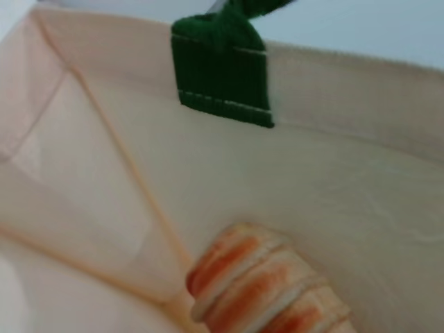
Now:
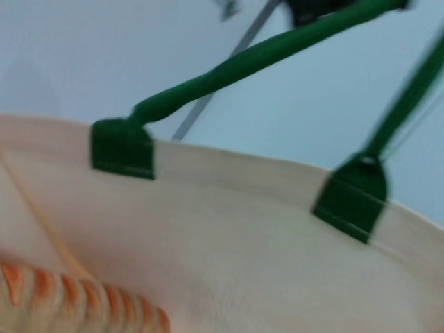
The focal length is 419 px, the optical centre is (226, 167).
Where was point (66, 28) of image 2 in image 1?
out of view
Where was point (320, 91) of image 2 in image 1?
out of view
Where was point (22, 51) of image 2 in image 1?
out of view
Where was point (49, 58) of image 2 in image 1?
out of view
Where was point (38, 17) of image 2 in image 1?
out of view
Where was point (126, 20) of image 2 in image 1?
out of view
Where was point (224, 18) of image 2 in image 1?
out of view
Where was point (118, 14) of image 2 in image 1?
out of view
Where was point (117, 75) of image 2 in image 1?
out of view
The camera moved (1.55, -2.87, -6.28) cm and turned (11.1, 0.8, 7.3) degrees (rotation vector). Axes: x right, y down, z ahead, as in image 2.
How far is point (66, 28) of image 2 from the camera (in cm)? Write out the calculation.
Same point in image 1: out of view, so can't triangulate
Depth ≈ 61.5 cm
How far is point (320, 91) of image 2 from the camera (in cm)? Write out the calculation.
Same point in image 1: out of view, so can't triangulate
Depth ≈ 54.0 cm
